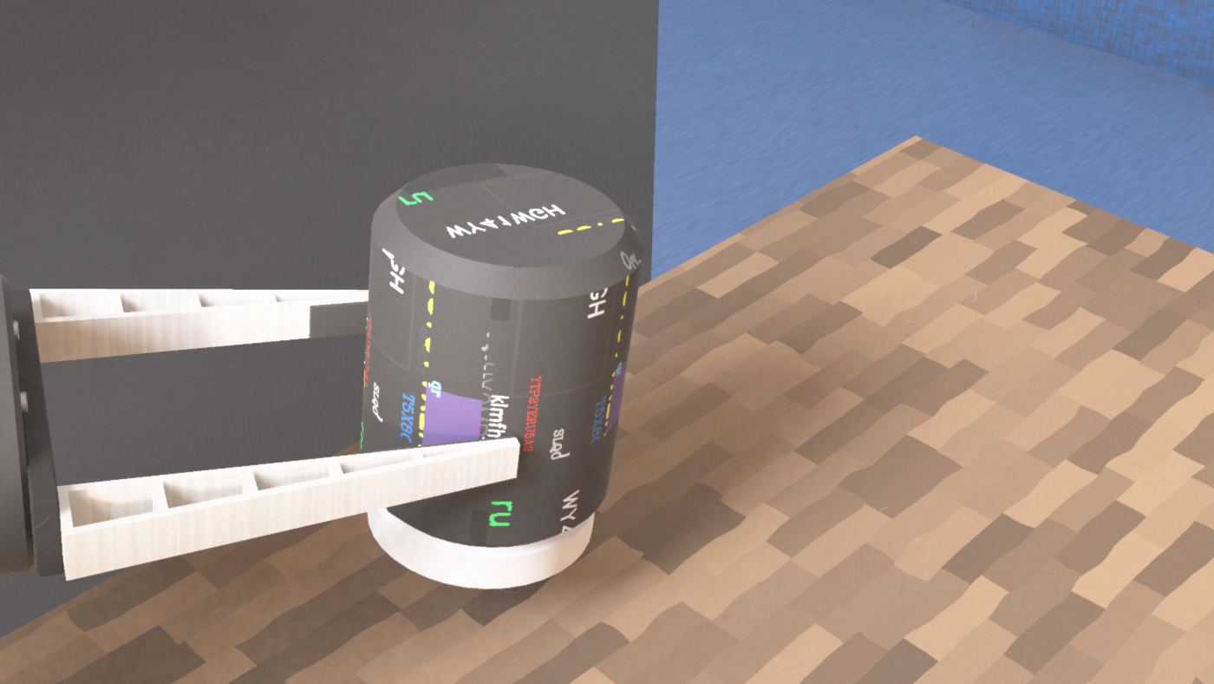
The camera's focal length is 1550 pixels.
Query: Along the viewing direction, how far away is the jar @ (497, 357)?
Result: ~39.5 cm
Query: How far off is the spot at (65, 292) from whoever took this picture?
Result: ~43.8 cm
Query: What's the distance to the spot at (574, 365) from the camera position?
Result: ~40.3 cm
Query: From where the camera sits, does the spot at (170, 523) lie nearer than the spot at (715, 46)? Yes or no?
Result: yes
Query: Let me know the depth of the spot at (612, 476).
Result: ~53.0 cm
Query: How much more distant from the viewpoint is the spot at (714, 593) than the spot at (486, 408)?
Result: ~8.1 cm
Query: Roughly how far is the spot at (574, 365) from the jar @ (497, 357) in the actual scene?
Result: ~2.1 cm
